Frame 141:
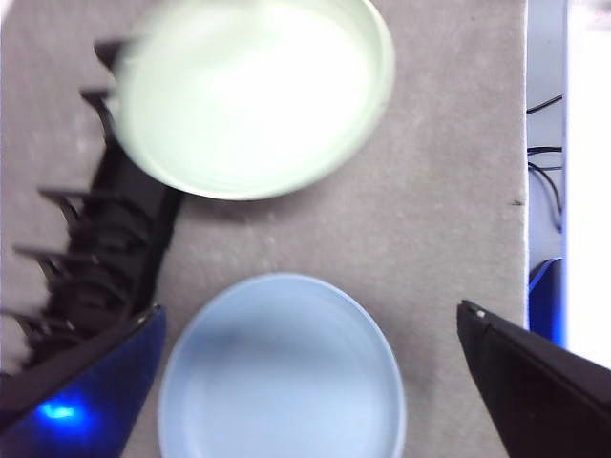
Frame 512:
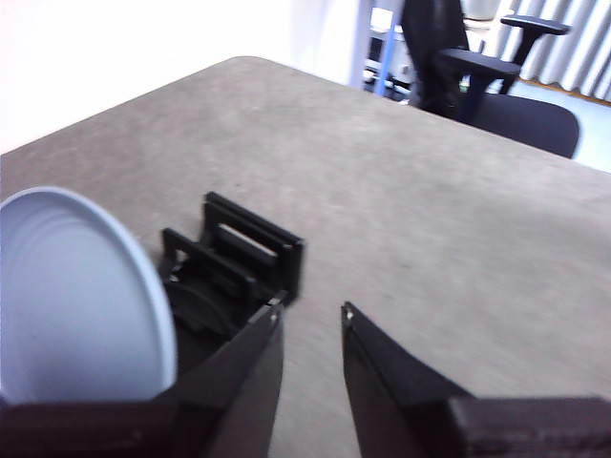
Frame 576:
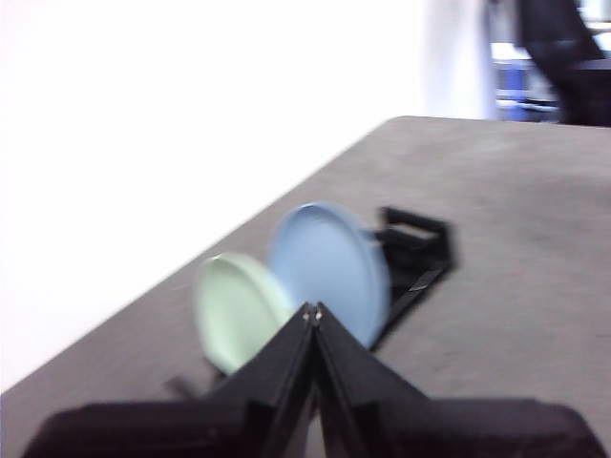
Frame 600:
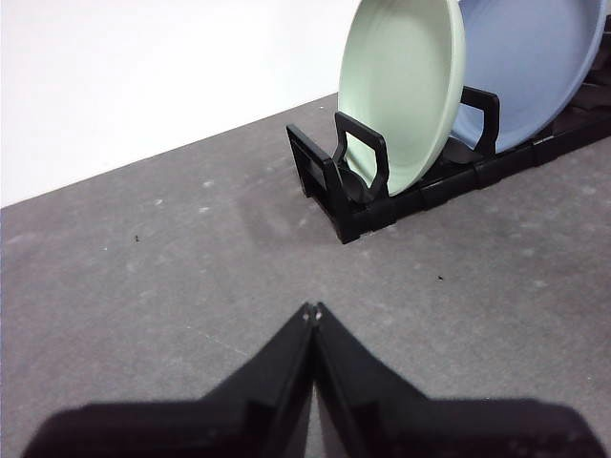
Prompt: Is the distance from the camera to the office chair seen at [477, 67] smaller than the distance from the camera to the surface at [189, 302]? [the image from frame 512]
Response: No.

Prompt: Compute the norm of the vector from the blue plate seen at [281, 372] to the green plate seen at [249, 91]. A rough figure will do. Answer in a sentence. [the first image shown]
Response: The distance separating the blue plate seen at [281, 372] and the green plate seen at [249, 91] is roughly 24 cm.

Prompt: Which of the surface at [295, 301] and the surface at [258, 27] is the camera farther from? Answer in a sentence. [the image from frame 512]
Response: Of the surface at [295, 301] and the surface at [258, 27], the more remote from the camera is the surface at [258, 27].

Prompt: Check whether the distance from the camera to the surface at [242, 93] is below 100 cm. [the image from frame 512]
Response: Yes.

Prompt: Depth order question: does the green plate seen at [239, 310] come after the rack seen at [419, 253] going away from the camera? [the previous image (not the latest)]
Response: No.

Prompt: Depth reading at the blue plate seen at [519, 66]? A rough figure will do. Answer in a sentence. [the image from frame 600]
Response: The depth of the blue plate seen at [519, 66] is 41 cm.

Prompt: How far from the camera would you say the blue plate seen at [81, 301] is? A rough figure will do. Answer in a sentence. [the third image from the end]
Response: As far as I can tell, the blue plate seen at [81, 301] is 29 cm from the camera.

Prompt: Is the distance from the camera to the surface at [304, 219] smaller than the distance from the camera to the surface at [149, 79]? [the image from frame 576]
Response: Yes.

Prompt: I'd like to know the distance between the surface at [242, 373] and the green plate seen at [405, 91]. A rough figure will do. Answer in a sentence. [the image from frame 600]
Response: The actual distance between the surface at [242, 373] and the green plate seen at [405, 91] is close to 35 cm.

